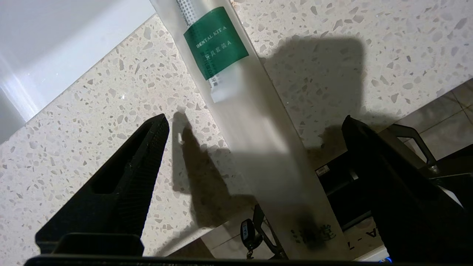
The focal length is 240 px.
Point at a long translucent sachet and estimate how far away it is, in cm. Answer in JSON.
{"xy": [236, 92], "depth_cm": 13.0}
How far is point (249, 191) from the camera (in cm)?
15.1
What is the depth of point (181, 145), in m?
0.15
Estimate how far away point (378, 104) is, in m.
0.13
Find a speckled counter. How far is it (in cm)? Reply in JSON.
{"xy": [111, 129], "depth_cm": 16.0}
